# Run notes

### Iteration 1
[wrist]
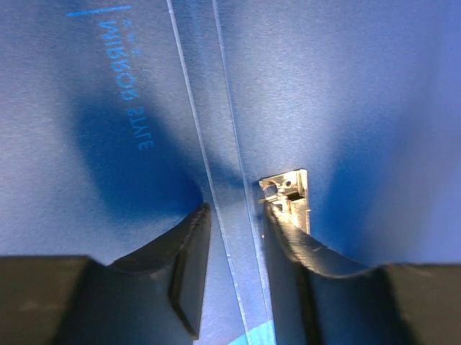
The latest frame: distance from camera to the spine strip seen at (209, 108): 13.1 cm
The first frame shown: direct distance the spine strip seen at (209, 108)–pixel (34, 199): 8.7 cm

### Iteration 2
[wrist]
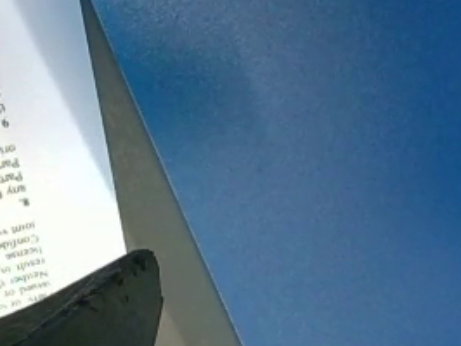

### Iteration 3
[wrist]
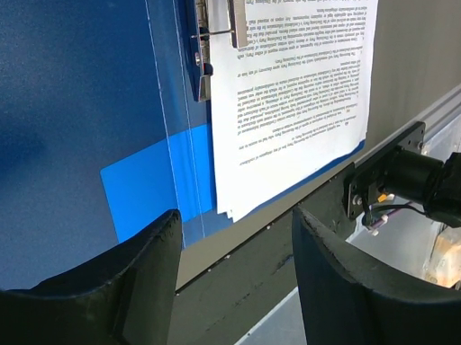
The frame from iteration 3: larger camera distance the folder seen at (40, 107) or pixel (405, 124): pixel (405, 124)
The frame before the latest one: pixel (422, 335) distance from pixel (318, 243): 7.6 cm
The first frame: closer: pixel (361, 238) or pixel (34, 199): pixel (34, 199)
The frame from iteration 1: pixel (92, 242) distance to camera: 13.6 cm
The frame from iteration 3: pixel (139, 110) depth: 20.9 cm
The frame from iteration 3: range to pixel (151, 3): 19.3 cm
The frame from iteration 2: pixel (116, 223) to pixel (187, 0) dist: 8.0 cm
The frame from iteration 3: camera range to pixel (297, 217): 13.5 cm
